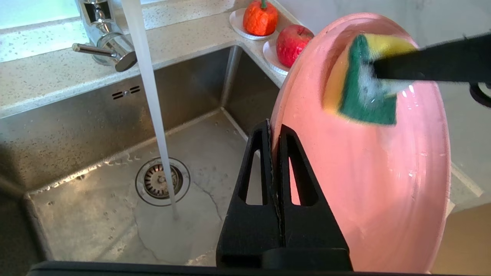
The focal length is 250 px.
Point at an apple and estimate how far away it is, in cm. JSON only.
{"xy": [295, 35], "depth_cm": 49.4}
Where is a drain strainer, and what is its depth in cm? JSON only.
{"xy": [150, 182], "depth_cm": 55.7}
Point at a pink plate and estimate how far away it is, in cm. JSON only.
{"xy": [381, 165], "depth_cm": 20.8}
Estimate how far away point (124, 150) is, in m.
0.570
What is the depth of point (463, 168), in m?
0.425
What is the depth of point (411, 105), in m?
0.210
